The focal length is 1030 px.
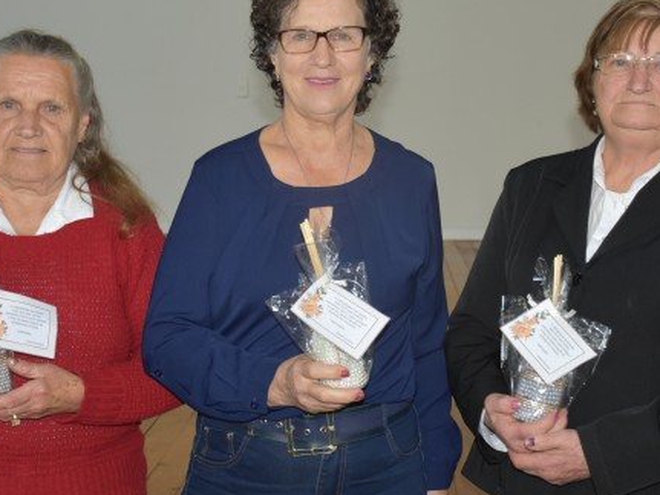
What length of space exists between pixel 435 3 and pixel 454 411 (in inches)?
217

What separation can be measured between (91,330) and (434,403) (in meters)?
0.65

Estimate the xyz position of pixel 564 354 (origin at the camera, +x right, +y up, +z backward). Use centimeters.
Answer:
(37, -17, -162)

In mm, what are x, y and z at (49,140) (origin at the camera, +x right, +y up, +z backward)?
(-513, 197, -1889)

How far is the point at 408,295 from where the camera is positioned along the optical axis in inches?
71.9

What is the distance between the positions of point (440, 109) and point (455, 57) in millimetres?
473

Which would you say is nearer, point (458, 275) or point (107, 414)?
point (107, 414)

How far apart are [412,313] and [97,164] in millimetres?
677

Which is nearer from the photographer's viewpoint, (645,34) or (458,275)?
(645,34)

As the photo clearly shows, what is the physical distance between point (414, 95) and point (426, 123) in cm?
27

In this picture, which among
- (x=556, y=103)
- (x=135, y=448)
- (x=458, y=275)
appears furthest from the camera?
(x=556, y=103)

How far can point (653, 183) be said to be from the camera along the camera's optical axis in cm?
176

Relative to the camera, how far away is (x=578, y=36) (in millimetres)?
8925

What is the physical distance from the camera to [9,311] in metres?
1.69

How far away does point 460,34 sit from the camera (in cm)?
893

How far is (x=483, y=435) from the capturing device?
1859 millimetres

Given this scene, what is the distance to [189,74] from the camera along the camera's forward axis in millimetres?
9058

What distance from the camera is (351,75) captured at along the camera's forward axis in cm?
180

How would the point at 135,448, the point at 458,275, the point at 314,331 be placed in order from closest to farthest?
1. the point at 314,331
2. the point at 135,448
3. the point at 458,275

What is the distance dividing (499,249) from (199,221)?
57cm

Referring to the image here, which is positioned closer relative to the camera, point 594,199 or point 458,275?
point 594,199

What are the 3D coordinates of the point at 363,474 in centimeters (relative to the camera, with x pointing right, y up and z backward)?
(6, -38, -172)

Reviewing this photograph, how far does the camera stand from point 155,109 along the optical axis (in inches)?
359
